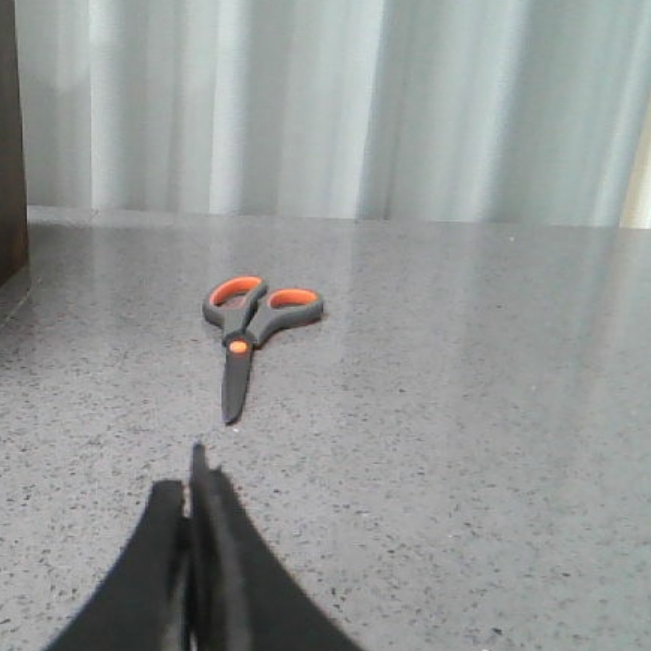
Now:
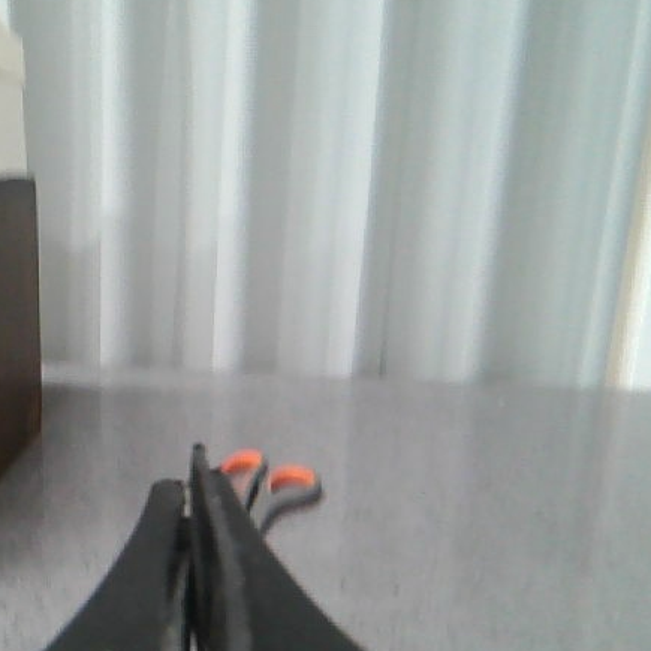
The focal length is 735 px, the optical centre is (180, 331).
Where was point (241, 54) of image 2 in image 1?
out of view
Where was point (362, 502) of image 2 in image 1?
[366, 320]
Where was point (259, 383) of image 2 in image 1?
[259, 225]
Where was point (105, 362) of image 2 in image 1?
[97, 203]
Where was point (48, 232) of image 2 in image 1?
[32, 61]
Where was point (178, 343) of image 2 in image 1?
[174, 184]
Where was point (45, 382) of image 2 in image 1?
[31, 218]
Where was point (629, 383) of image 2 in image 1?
[645, 223]
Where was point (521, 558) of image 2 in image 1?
[532, 365]
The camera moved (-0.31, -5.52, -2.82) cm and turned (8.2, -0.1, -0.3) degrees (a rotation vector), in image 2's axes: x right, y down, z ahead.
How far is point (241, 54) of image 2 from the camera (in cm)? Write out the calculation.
Same point in image 1: out of view, so can't triangulate
Depth ≈ 72.9 cm
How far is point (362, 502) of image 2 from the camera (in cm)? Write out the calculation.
Same point in image 1: (366, 320)
Lens distortion: small
With the camera's turn undone = (366, 320) rotated by (-8.2, 0.1, 0.3) degrees = (369, 427)
Shift in y = 427 − 502 = -75 px
Pixels from centre = 427 − 331 = 96 px
Depth = (focal length × move down − pixels from centre × move ahead) ÷ shift = (735 × (-5.52) − 96 × (-2.82)) ÷ (-75) = (-4057.2 − (-270.72)) ÷ (-75) = -3786.48 ÷ (-75) = 50.5 cm
